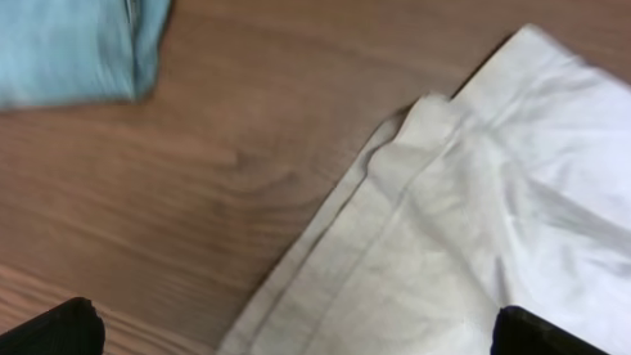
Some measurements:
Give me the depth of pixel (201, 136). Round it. ~28 cm
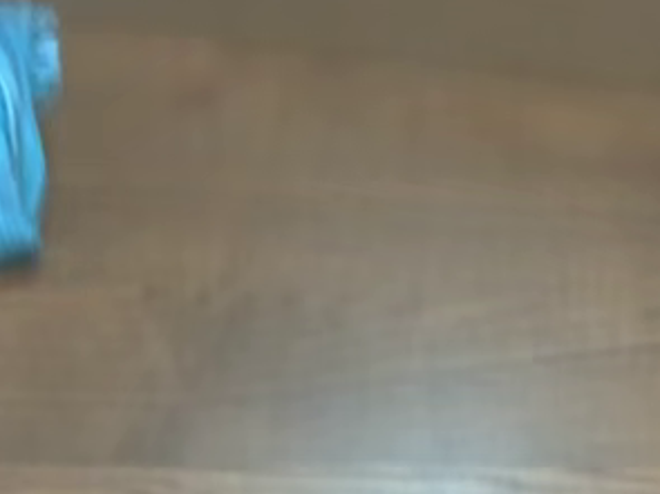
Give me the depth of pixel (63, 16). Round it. ~62 cm
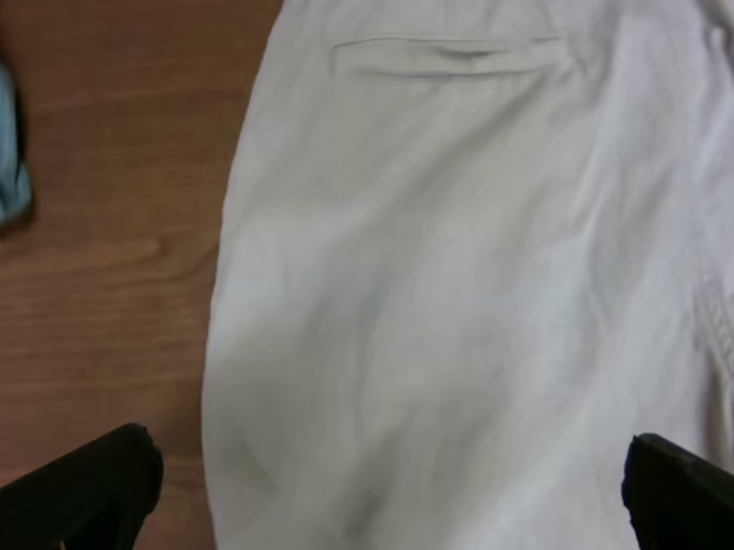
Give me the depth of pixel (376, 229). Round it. ~29 cm
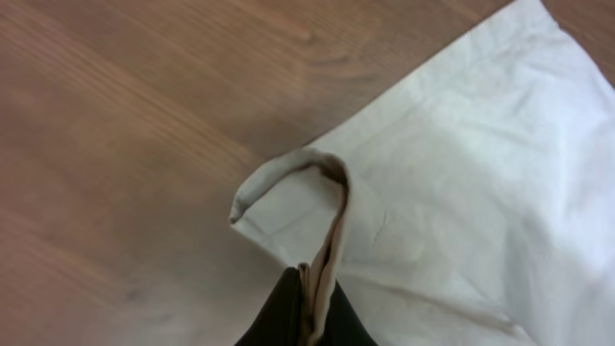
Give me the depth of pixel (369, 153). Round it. ~29 cm
